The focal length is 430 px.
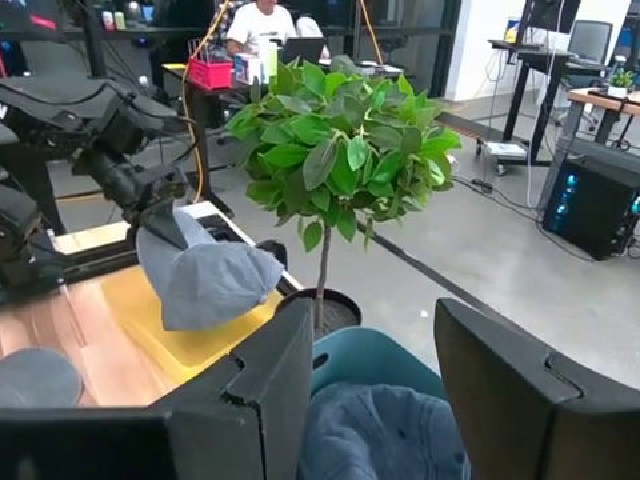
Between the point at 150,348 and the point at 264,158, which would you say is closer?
the point at 264,158

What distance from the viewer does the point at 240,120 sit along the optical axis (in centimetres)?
43.4

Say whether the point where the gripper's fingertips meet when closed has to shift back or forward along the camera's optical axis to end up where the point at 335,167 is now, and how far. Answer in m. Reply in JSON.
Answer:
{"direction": "forward", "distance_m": 0.272}

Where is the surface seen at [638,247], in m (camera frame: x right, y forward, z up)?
(2.052, 2.682, -0.047)

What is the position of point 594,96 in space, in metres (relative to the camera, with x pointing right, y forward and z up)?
(1.653, 2.524, 0.865)

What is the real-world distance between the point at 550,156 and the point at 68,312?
3793mm

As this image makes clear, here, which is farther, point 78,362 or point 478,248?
point 478,248

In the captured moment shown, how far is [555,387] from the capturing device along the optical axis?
61 mm

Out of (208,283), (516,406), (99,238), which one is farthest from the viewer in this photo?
(99,238)

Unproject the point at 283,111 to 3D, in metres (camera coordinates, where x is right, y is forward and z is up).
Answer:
(-0.033, 0.398, 0.117)

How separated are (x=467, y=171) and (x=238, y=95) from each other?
81.25 inches

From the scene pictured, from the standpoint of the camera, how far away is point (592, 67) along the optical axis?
2.939m

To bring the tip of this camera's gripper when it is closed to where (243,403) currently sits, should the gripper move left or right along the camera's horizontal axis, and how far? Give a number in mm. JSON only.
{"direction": "left", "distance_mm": 26}

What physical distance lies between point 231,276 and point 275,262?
0.072 meters

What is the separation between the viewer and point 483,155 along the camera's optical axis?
3.977m

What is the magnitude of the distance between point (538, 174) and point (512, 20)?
1241 mm

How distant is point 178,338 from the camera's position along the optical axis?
2.266 ft

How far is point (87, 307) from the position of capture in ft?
2.448

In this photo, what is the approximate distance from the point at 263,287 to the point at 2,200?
1.392 ft

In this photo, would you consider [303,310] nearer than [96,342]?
Yes

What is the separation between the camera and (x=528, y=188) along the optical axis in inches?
135.31

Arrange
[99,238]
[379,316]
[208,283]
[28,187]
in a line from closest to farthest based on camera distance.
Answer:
[208,283] → [99,238] → [28,187] → [379,316]

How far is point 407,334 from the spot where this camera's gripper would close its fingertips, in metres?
1.924

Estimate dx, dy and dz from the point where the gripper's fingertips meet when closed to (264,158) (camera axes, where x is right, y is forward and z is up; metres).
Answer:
(-0.064, 0.279, 0.091)

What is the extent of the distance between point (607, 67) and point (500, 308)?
2045 millimetres

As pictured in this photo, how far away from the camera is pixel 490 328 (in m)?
0.084

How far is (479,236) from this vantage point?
275.5cm
